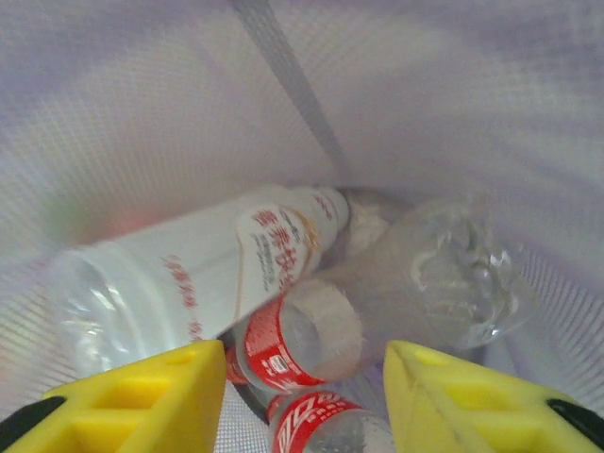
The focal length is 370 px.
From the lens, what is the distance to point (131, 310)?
138mm

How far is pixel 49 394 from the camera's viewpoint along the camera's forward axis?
65mm

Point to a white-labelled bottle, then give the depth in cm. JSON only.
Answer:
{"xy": [209, 274], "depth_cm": 16.2}

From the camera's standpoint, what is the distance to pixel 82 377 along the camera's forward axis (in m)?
0.160

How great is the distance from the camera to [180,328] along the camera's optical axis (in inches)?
5.88

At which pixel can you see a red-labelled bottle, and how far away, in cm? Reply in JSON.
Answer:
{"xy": [284, 350], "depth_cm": 20.9}

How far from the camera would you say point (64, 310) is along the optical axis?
0.157 metres

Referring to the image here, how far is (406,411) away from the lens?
3.03 inches

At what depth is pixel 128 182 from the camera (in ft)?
0.538

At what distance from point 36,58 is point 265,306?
0.168m

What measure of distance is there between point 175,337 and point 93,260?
0.140 ft

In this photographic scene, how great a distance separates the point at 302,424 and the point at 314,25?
197mm

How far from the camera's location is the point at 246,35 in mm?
104

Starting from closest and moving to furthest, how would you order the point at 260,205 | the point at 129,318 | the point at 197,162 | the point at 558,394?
1. the point at 558,394
2. the point at 129,318
3. the point at 197,162
4. the point at 260,205

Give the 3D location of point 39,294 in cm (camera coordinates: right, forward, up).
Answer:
(-11.2, 15.7, -2.9)

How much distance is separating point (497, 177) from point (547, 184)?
2.1 cm

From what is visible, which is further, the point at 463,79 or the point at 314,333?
the point at 314,333

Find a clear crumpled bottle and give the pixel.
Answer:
[444,274]

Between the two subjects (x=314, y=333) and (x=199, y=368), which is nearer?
(x=199, y=368)

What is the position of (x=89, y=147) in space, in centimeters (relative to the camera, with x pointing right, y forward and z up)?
(-7.7, 13.4, 2.9)
